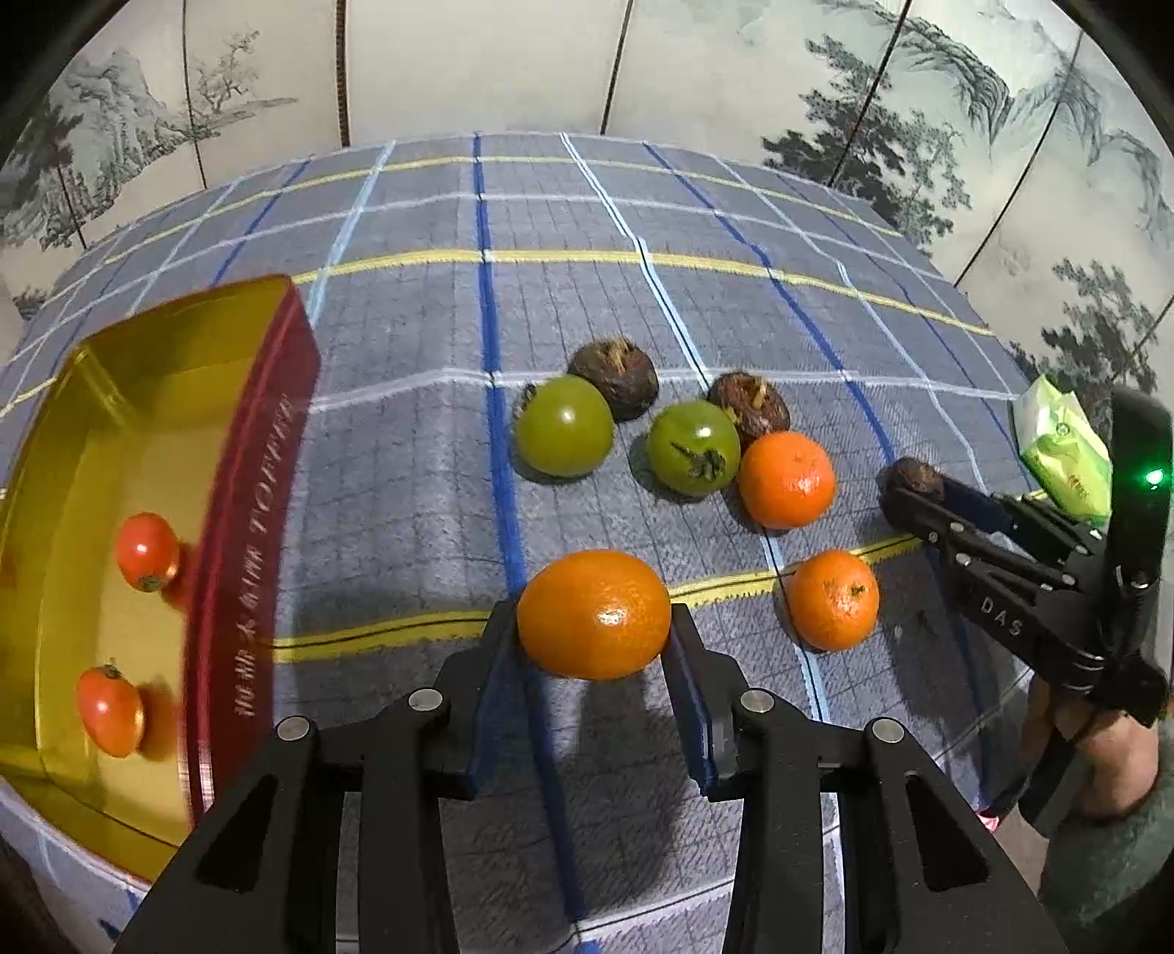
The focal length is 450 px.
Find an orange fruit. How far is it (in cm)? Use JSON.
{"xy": [593, 617], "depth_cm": 10.1}
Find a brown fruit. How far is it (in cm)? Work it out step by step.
Position in the image: (613, 365)
Edges: (588, 343), (649, 406)
Apparent size = √((649 − 588)² + (406 − 343)²) = 88 px
Real size ≈ 3.7 cm
Distance from the camera = focal length × real size / apparent size = 450 × 3.7 / 88 = 18.9 cm
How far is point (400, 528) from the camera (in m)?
0.153
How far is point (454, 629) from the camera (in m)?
0.139
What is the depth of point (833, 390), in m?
0.234
